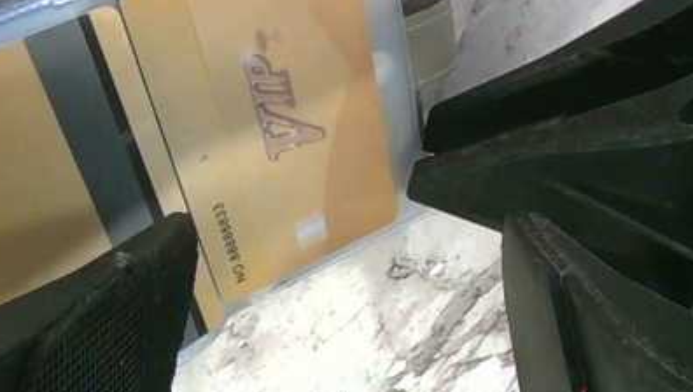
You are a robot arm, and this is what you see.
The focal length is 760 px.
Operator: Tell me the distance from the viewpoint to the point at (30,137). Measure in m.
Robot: 0.147 m
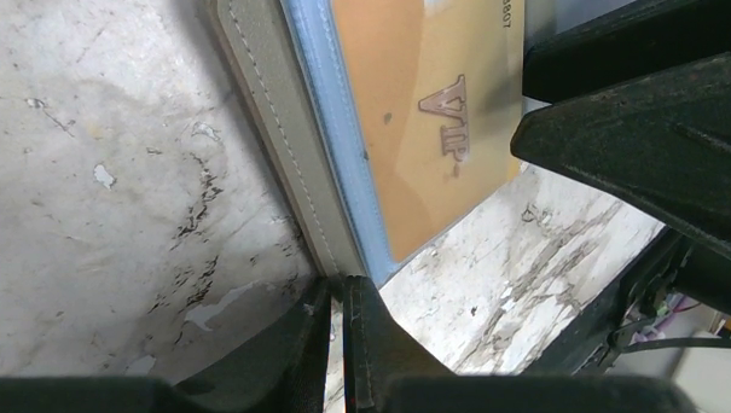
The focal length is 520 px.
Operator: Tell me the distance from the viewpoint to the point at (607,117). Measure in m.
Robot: 0.120 m
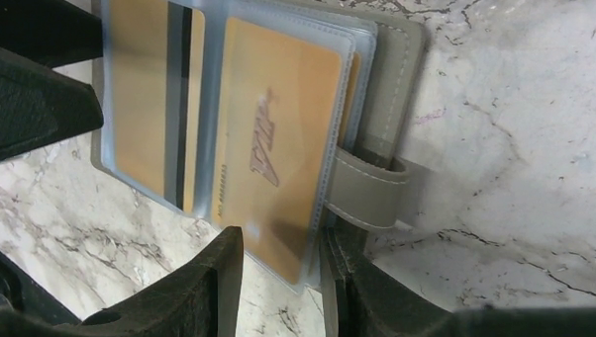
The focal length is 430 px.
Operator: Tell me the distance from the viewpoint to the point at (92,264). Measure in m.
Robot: 0.289 m
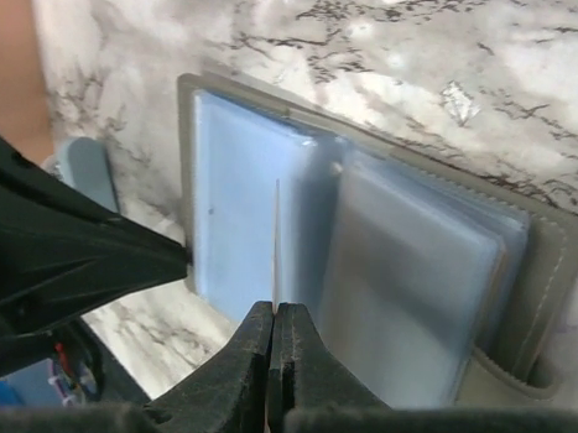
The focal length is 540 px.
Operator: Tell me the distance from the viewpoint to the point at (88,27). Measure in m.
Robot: 0.295 m
